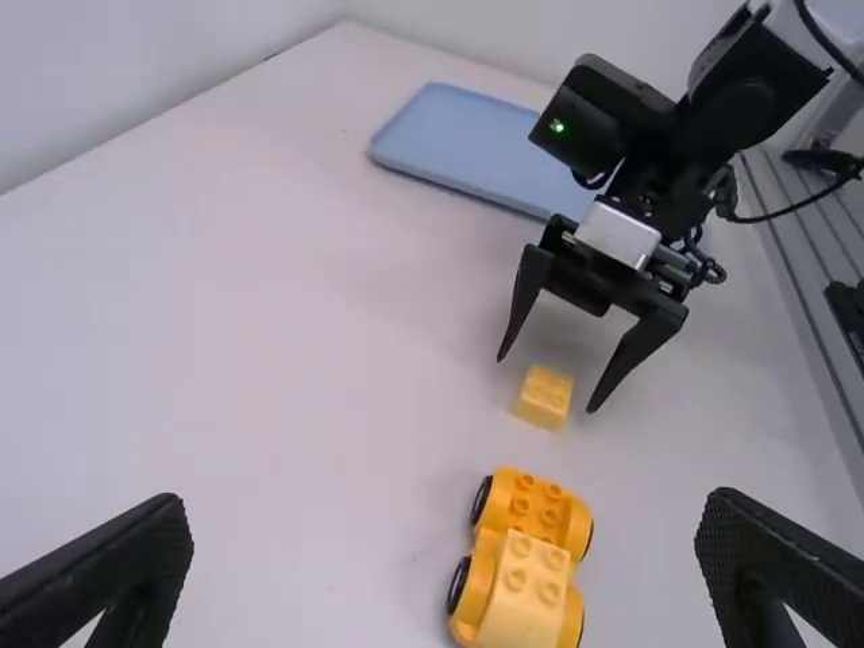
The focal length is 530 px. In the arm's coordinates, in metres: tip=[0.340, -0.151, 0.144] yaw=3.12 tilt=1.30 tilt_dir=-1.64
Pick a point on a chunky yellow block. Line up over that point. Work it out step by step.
Chunky yellow block: at (542, 404)
Where the gripper would land: below the picture
Offset right in the picture ≈ 0.091 m
Offset up in the picture ≈ 0.173 m
Picture right, in the arm's axes = (cos(yaw), sin(yaw)) = (cos(3.12), sin(3.12)) = (-1.000, 0.022)
Picture up, in the arm's axes = (-sin(yaw), cos(yaw)) = (-0.022, -1.000)
Move = offset right × picture right + offset up × picture up = 0.091 × (-1.000, 0.022) + 0.173 × (-0.022, -1.000) = (-0.095, -0.171) m
Goal = tip + move = (0.340, -0.151) + (-0.095, -0.171) = (0.245, -0.322) m
Distance to move = √((-0.095)² + (-0.171)²) = 0.196 m
Lined up before the move (within 0.02 m)? 0.196 ≥ 0.02, so no
